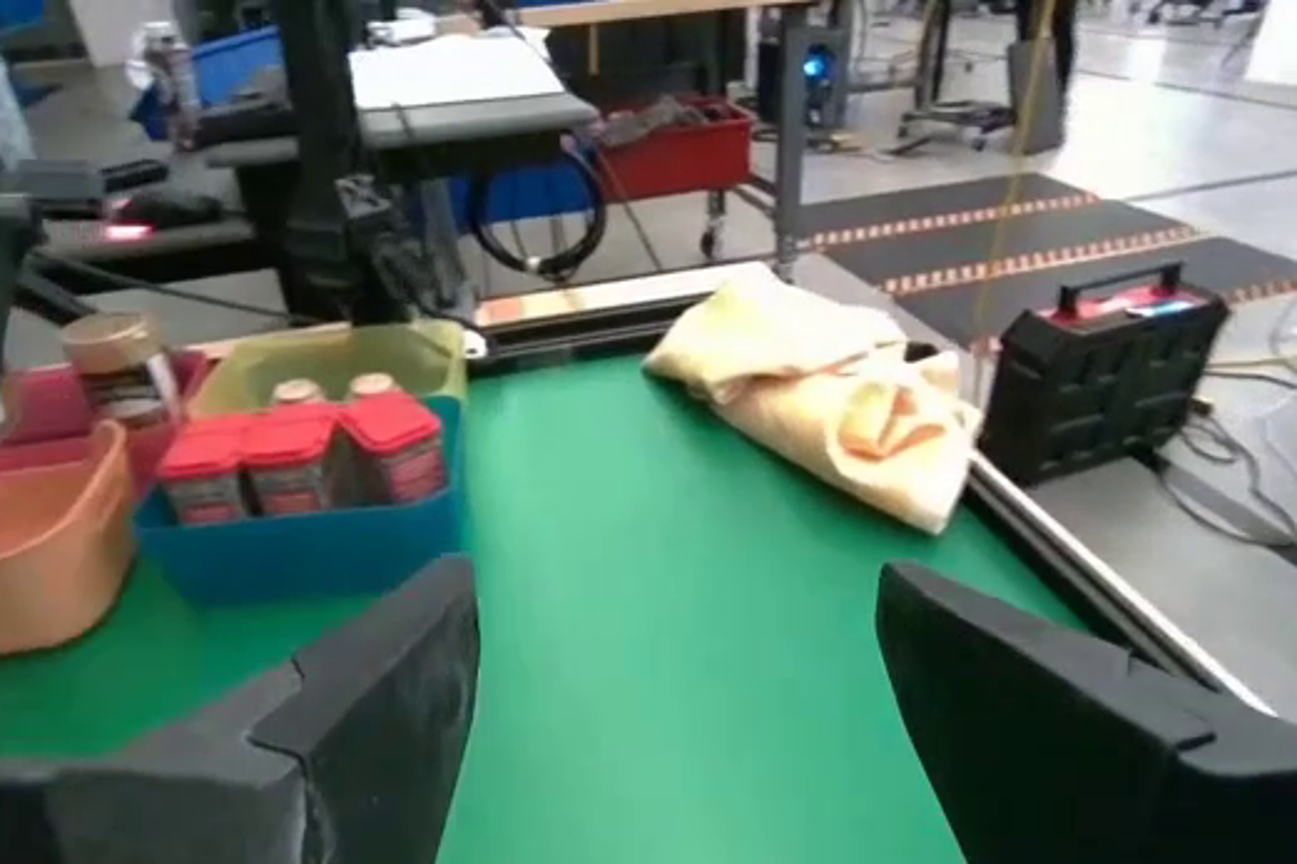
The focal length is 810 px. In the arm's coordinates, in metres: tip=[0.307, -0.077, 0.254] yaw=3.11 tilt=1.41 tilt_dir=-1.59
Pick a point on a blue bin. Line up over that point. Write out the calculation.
Blue bin: at (342, 551)
Where the gripper would land: below the image
Error right in the image ~ -0.178 m
Error up in the image ~ 0.292 m
Image right, in the arm's axes = (cos(yaw), sin(yaw)) = (cos(3.11), sin(3.11)) = (-1.000, 0.032)
Image up, in the arm's axes = (-sin(yaw), cos(yaw)) = (-0.032, -1.000)
Move = error right * image right + error up * image up = -0.178 * (-1.000, 0.032) + 0.292 * (-0.032, -1.000) = (0.169, -0.298) m
Target = tip + move = (0.307, -0.077) + (0.169, -0.298) = (0.476, -0.375) m
Distance to move = sqrt(0.169**2 + (-0.298)**2) = 0.343 m
Lined up to begin with (within 0.02 m)? 0.343 >= 0.02, so no
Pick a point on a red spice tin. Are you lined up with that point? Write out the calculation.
Red spice tin: at (392, 424)
Where the gripper would land: below the image
Error right in the image ~ -0.153 m
Error up in the image ~ 0.350 m
Image right, in the arm's axes = (cos(yaw), sin(yaw)) = (cos(3.11), sin(3.11)) = (-1.000, 0.032)
Image up, in the arm's axes = (-sin(yaw), cos(yaw)) = (-0.032, -1.000)
Move = error right * image right + error up * image up = -0.153 * (-1.000, 0.032) + 0.350 * (-0.032, -1.000) = (0.142, -0.355) m
Target = tip + move = (0.307, -0.077) + (0.142, -0.355) = (0.449, -0.432) m
Distance to move = sqrt(0.142**2 + (-0.355)**2) = 0.382 m
Lined up (within 0.02 m)? 0.382 >= 0.02, so no
